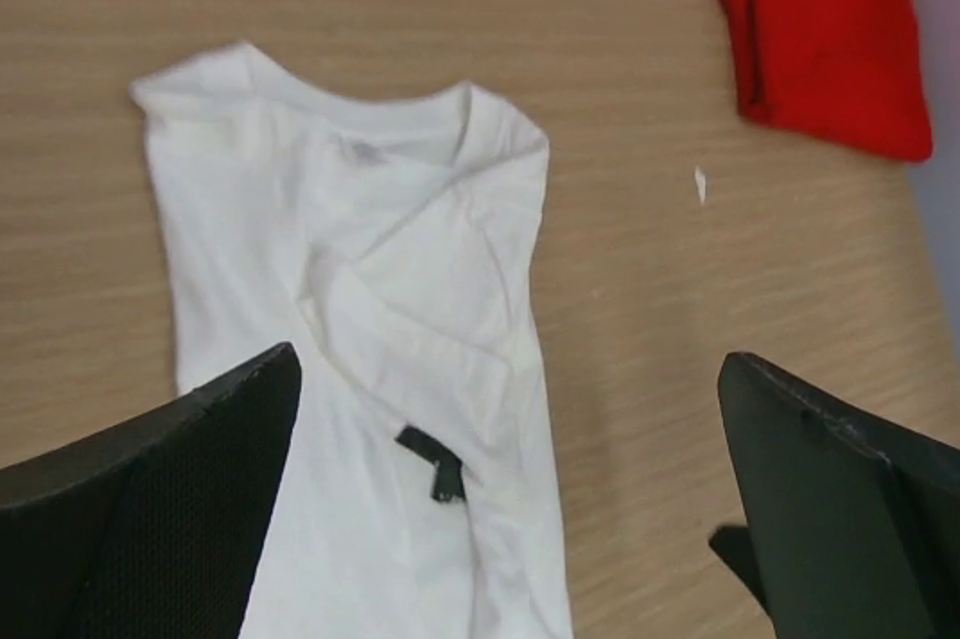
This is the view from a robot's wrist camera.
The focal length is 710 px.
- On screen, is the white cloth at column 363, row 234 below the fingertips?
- No
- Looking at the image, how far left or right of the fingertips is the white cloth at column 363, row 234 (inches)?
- 4.0 in left
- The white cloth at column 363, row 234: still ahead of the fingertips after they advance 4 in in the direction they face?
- Yes
